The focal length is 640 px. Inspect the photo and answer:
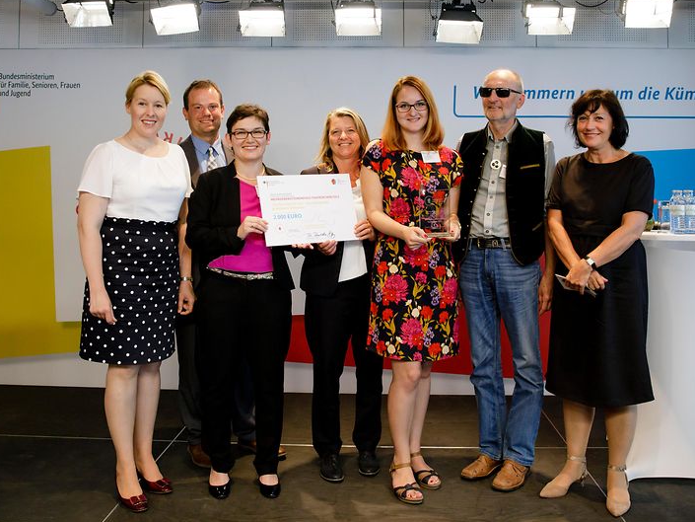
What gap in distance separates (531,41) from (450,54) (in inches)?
23.5

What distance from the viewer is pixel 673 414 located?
2956mm

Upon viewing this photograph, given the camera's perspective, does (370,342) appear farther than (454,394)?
No

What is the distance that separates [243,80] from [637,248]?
302 cm

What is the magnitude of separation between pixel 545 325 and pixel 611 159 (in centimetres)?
209

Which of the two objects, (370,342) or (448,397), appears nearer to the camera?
(370,342)

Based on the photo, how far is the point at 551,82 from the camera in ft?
15.0

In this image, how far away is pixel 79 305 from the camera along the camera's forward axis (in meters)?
4.73

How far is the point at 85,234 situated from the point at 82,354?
509 mm

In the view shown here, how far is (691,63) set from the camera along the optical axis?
4.60 m

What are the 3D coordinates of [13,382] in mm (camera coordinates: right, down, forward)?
(-2499, 907, 4843)

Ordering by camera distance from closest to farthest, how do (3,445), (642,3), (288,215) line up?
1. (288,215)
2. (3,445)
3. (642,3)

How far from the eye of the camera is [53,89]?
185 inches

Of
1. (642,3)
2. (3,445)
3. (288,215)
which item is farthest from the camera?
(642,3)

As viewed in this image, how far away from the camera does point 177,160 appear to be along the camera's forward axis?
277 centimetres

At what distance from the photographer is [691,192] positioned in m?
3.00

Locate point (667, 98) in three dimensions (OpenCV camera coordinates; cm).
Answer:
(231, -117, 460)

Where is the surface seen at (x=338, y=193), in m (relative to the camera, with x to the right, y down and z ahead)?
(-0.04, -0.29, 2.76)

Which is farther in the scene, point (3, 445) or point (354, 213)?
point (3, 445)

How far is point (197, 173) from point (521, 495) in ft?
7.19

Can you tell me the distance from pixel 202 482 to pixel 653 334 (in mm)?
2197

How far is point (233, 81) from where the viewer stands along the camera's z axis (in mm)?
4630

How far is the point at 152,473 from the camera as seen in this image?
289 centimetres
